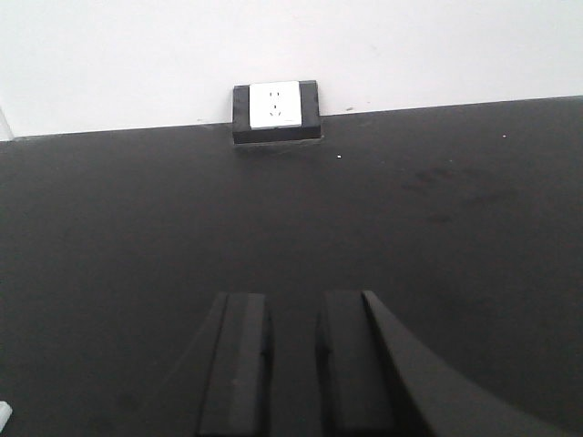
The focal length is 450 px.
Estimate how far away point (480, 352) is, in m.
0.401
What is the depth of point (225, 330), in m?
0.097
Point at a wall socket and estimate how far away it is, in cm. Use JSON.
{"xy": [276, 100], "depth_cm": 75.4}
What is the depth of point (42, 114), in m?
0.818
